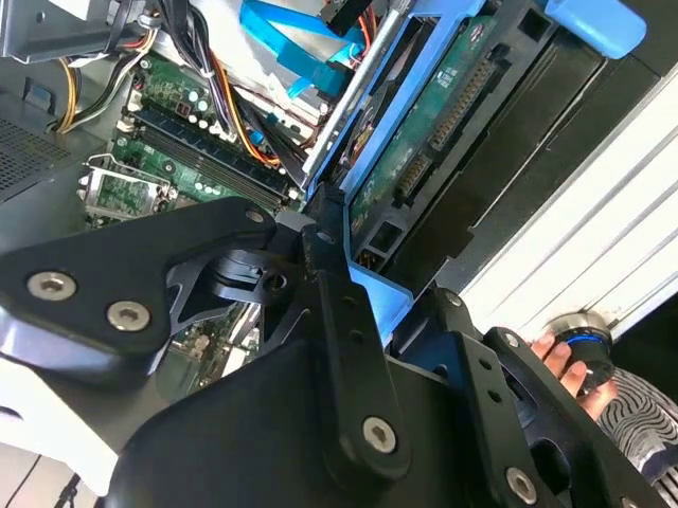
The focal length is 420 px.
whats closer to the camera point (134, 391) or point (640, 345)
[a] point (134, 391)
[b] point (640, 345)
a
Measured from the camera, is point (657, 178) farther than point (165, 472)?
[a] No
[b] Yes
b
Is point (46, 488) or is point (408, 456) the farther one from the camera?
[a] point (46, 488)
[b] point (408, 456)
a
Need depth of point (88, 250) from the camera.
[a] 243 mm
[b] 136 mm
[c] 435 mm
[d] 76 mm
d
